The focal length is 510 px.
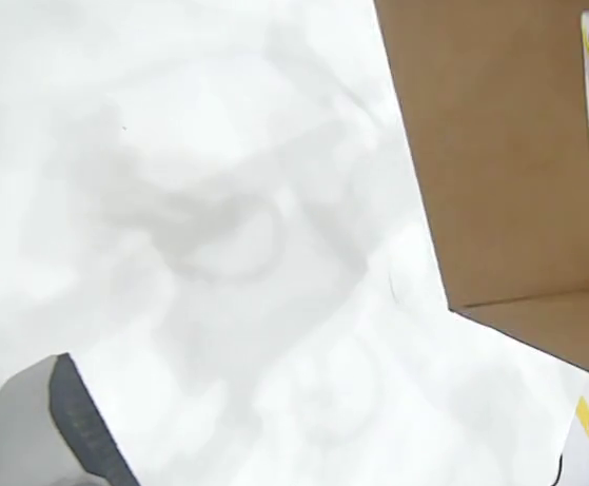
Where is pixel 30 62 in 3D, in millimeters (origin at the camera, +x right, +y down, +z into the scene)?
(-108, -72, 243)

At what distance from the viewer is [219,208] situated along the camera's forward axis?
283mm

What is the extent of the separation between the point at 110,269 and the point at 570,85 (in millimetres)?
198

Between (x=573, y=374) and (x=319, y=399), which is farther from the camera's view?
(x=573, y=374)

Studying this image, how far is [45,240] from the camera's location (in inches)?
8.88

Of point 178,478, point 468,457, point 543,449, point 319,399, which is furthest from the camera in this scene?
point 543,449

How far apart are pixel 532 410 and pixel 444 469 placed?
16.4 cm

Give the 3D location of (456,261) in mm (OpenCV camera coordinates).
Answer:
(41, 4, 126)

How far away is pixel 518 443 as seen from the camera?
0.42 m

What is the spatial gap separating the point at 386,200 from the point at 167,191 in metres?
0.17

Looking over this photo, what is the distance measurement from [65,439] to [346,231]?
27.2 centimetres

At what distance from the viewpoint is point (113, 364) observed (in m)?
0.23

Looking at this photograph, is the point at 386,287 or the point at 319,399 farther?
the point at 386,287

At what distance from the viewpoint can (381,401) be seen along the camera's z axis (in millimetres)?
324

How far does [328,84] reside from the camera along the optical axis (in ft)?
1.19

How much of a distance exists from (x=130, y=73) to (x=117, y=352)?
0.13m

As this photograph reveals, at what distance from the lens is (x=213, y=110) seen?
29.8 centimetres

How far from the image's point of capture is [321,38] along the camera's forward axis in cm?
37.0

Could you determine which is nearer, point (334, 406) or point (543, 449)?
point (334, 406)

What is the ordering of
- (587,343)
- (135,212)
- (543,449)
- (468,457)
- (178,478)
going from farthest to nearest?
(543,449) > (468,457) > (135,212) > (178,478) > (587,343)

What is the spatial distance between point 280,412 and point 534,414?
1.041 ft

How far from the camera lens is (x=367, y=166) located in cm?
37.0

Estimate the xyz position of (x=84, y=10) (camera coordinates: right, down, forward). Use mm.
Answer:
(-92, -102, 266)
